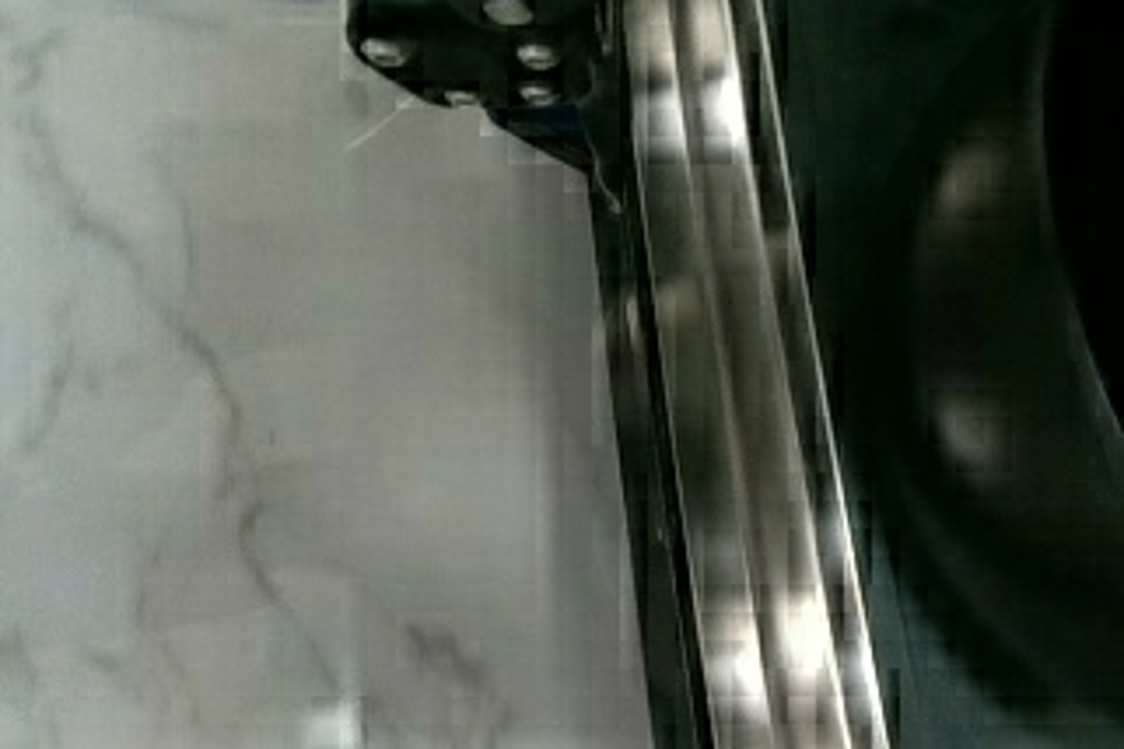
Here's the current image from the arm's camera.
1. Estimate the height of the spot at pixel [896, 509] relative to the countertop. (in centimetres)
3.3 centimetres.
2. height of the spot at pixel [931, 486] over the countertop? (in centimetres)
4.5 centimetres.
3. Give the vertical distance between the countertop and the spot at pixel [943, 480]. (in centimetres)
4.8 centimetres.
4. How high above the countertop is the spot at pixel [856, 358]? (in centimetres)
3.4 centimetres.
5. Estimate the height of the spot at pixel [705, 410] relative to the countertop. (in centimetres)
3.2 centimetres.
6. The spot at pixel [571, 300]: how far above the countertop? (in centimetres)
0.0 centimetres.
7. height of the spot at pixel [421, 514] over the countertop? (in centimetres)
0.0 centimetres.
